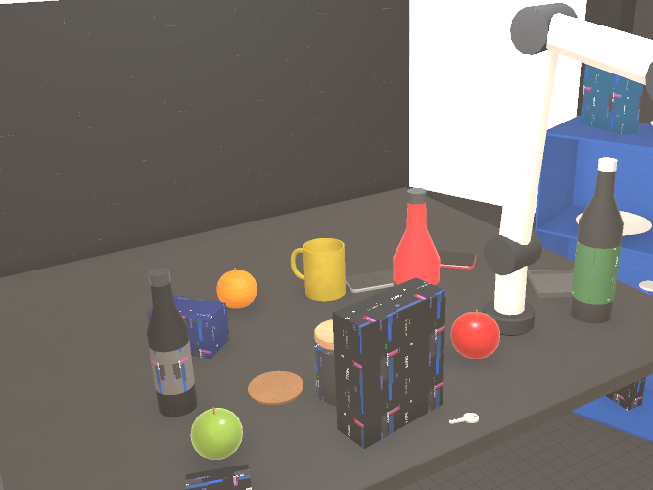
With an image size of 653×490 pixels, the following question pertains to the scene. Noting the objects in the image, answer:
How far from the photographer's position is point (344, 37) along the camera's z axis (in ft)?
6.06

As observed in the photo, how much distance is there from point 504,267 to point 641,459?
1.14 meters

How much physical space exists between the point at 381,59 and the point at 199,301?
938mm

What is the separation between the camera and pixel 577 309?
132.9 cm

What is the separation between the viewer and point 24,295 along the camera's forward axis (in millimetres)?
1532

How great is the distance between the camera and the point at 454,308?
1398mm

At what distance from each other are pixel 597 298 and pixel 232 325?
676mm

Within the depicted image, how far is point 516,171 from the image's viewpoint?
118.5cm

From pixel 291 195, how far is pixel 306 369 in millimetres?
783

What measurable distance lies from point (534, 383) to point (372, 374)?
1.050ft

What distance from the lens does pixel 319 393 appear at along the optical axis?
1124 millimetres

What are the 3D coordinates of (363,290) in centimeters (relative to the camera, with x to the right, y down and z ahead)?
(7.6, 9.3, 147.6)

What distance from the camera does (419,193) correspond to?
3.643ft

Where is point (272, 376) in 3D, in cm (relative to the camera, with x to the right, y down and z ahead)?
(-8.9, 21.8, 119.5)

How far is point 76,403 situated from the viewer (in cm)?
115.7

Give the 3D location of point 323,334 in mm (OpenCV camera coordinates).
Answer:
(-4, 136, 1095)

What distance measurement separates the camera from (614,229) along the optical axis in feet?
4.09

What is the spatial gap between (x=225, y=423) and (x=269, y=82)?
1024mm
